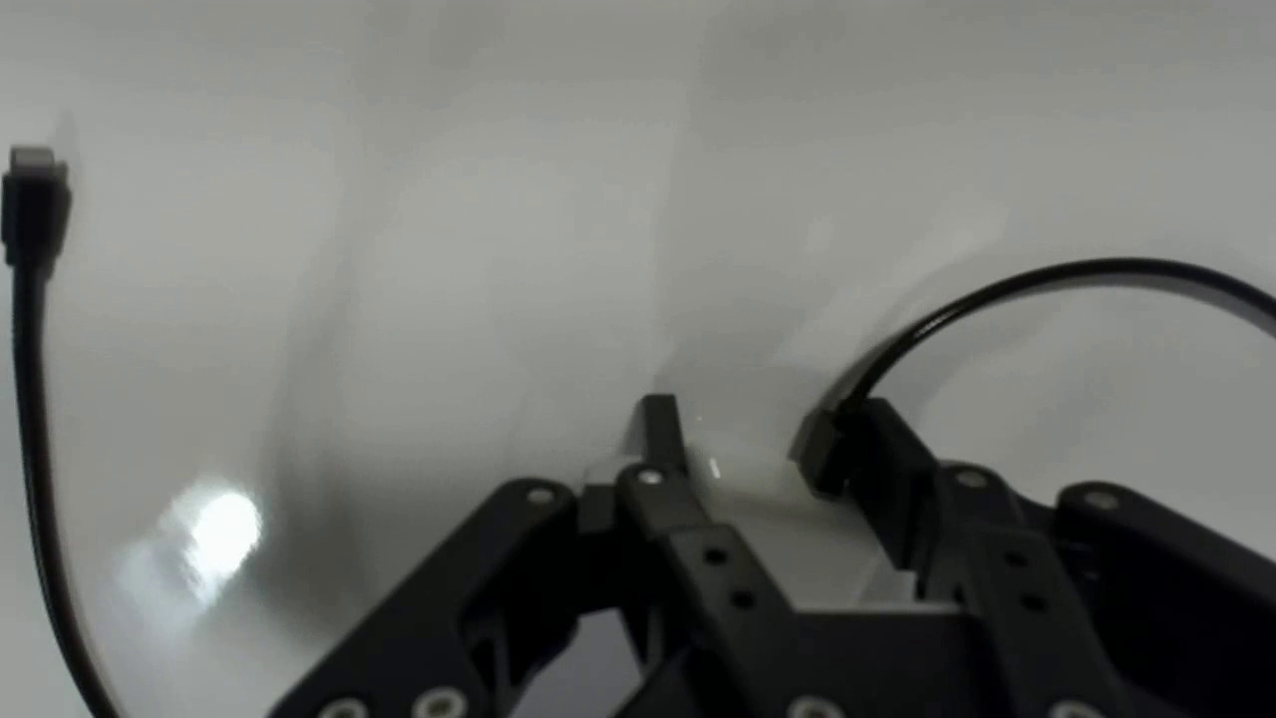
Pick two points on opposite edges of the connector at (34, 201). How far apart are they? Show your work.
Physical span ≈ 2.4 cm
Opposite edges: (34, 147), (34, 266)
Apparent span = 266 - 147 = 119 px
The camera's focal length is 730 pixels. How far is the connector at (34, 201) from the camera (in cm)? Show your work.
Depth = focal length × physical span / apparent span = 730 × 2.4 / 119 = 14.7 cm
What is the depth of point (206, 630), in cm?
18.7
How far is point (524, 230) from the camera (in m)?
0.159
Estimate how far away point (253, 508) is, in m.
0.176
